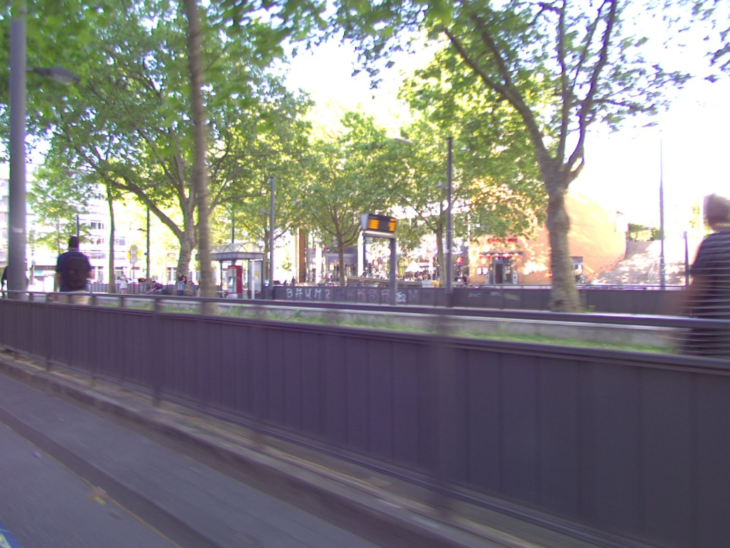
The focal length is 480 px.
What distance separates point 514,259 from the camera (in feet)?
185

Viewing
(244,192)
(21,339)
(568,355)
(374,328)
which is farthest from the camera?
(244,192)

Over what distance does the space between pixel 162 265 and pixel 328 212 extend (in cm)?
2906

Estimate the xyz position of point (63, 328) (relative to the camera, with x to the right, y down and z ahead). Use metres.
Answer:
(-3.53, 0.62, 5.60)

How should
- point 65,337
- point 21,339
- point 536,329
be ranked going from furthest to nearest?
point 536,329
point 21,339
point 65,337

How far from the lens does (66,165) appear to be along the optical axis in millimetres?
33925

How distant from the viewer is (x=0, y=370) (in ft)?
22.5

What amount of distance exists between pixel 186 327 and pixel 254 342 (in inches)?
186

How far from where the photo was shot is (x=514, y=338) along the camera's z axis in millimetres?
10842

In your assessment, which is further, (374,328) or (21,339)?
(374,328)

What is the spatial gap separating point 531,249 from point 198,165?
55387 mm

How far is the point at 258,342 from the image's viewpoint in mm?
10871

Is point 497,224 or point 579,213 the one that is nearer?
point 497,224

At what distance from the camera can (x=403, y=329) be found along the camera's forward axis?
41.9ft

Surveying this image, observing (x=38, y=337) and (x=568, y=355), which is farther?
(x=568, y=355)

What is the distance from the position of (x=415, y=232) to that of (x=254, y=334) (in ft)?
92.1

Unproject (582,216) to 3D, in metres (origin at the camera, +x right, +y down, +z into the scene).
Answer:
(25.92, -6.63, 57.47)

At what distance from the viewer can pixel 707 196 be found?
110 inches

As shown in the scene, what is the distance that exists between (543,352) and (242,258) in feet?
63.7

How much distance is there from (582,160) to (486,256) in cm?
4433

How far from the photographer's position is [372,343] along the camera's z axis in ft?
33.4

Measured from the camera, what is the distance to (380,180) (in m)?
39.8

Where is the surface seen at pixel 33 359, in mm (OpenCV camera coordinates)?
(-4810, 1206, 6940)
